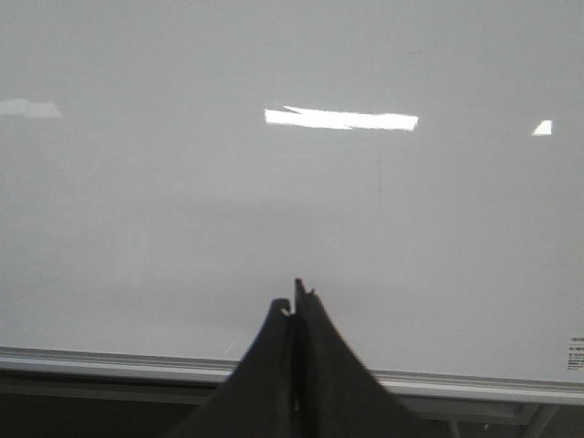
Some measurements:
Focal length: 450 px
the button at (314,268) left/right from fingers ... No button in this image.
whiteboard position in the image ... (182,201)
